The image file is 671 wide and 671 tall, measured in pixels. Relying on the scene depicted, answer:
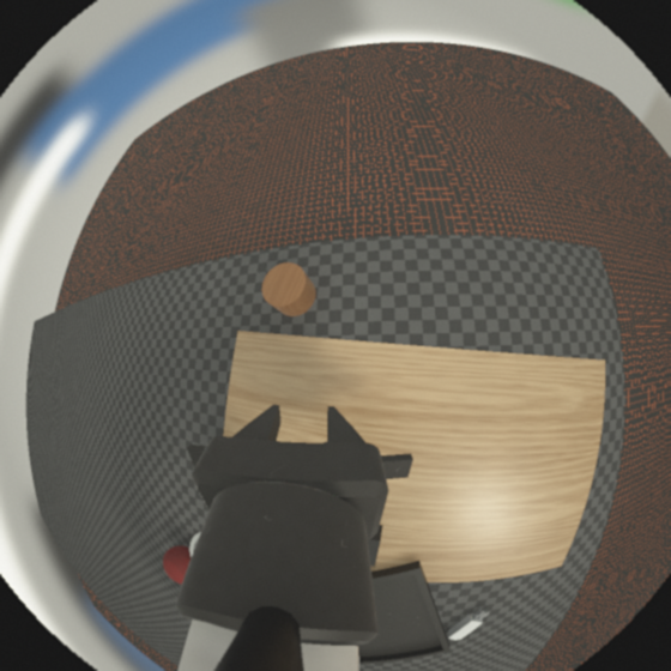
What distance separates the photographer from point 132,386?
0.959 ft

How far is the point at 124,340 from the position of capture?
0.318 m

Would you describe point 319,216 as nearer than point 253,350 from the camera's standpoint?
No

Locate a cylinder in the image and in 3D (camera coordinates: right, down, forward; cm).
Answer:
[289, 289], at (-4.1, -4.1, 22.3)

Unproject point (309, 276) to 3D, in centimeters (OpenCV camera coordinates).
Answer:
(-2.6, -6.1, 25.6)

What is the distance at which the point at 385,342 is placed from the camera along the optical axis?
0.224m

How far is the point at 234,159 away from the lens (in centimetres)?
150.2

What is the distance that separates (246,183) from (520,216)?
160.5cm

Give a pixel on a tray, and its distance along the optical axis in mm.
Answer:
(399, 606), 152 mm

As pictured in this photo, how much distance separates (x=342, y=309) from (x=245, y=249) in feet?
3.900

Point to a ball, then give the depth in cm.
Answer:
[176,562], 17.2 cm

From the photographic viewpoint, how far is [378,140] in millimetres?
1226

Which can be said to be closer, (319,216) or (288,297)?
(288,297)

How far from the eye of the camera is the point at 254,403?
239mm

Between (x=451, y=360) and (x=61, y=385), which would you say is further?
(x=61, y=385)

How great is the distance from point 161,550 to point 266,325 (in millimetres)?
398

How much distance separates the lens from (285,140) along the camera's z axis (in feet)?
4.641

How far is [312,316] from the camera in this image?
9.68 inches

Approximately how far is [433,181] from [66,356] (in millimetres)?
1611

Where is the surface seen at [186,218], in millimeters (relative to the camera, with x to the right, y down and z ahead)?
(-1054, -825, 1461)
